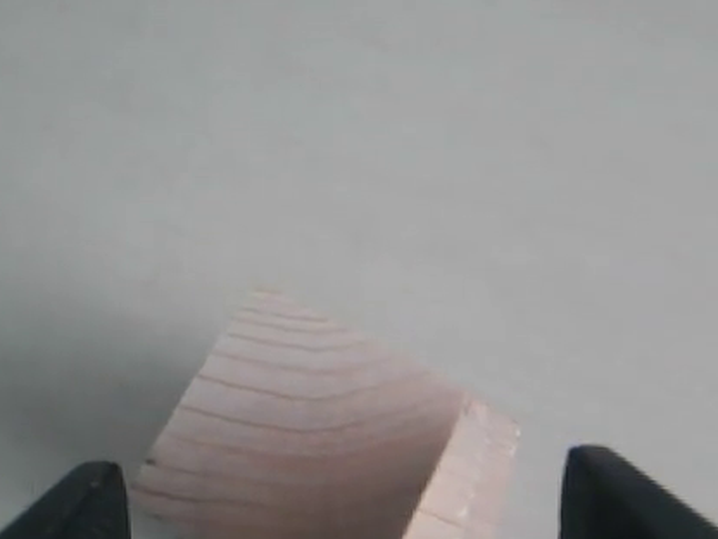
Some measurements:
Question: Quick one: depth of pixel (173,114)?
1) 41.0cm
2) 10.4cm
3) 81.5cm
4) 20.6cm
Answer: 1

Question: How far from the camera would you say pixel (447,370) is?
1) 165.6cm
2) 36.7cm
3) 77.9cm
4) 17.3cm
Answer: 2

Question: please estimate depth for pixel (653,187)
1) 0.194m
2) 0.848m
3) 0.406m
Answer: 3

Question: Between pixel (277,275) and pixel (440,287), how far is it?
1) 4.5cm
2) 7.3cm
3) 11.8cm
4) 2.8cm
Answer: 2

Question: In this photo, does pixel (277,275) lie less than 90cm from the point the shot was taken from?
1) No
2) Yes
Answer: 2

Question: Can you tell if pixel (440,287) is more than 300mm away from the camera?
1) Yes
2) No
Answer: 1

